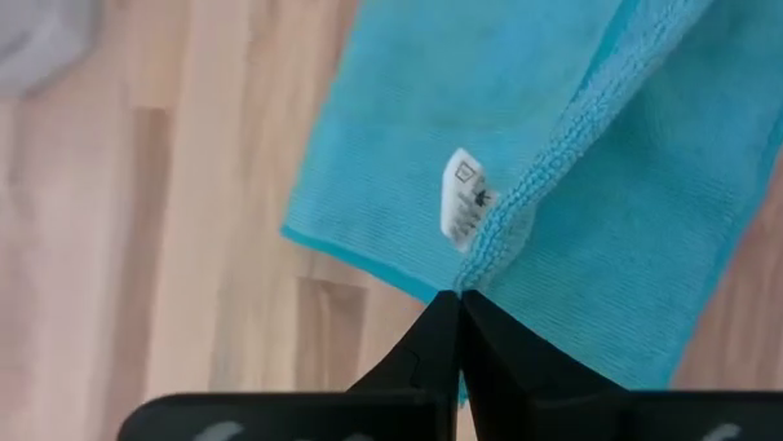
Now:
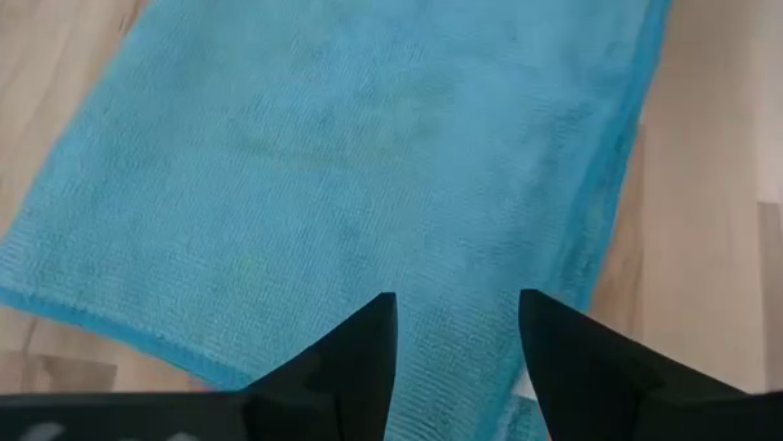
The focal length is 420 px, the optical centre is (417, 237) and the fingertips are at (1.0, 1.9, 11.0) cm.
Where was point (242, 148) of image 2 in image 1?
[436, 123]
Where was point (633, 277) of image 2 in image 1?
out of view
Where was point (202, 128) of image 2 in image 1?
[406, 111]
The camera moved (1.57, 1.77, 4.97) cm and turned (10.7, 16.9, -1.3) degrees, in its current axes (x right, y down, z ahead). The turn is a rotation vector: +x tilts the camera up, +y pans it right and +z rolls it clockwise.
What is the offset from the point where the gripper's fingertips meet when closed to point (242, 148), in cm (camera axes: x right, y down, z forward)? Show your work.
In image 1: (436, 123)
Lens distortion: small
With the camera's turn undone = (436, 123) rotated by (-10.7, -16.9, 1.3) degrees = (313, 202)
Disparity in x = 313 - 242 = 71 px
Pixels from centre = 313 - 417 = -104 px
Depth = (focal length * move right - pixels from centre * move ahead) / disparity = (420 * 1.57 - (-104) * 4.97) / 71 = (659.4 - (-516.88)) / 71 = 1176.28 / 71 = 16.6 cm
Right of the camera = (x - centre x) * depth / focal length = (242 - 417) * 16.6 / 420 = -6.9 cm
Down from the camera = (y - centre y) * depth / focal length = (148 - 237) * 16.6 / 420 = -3.5 cm
Offset = (right, down, depth) - fingertips = (-6.9, -3.5, 16.6) - (1.0, 1.9, 11.0) = (-7.9, -5.4, 5.6) cm
Between the fingers? no
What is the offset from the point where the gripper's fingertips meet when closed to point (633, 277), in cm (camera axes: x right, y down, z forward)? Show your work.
In image 1: out of view, so can't triangulate
Depth ~ 15.0 cm
Right of the camera = (x - centre x) * depth / focal length = (633 - 417) * 15.0 / 420 = 7.7 cm
Down from the camera = (y - centre y) * depth / focal length = (277 - 237) * 15.0 / 420 = 1.4 cm
Offset = (right, down, depth) - fingertips = (7.7, 1.4, 15.0) - (1.0, 1.9, 11.0) = (6.7, -0.5, 4.0) cm
Between the fingers? no
